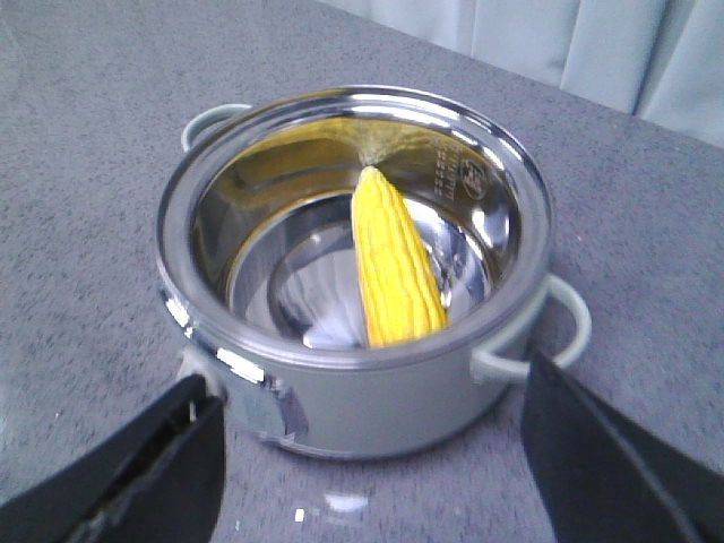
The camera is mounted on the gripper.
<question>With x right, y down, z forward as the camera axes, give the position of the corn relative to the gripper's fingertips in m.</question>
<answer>(0.021, -0.014, 0.221)</answer>
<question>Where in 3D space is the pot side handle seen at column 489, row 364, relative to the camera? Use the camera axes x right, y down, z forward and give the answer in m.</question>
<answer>(0.065, 0.053, 0.279)</answer>
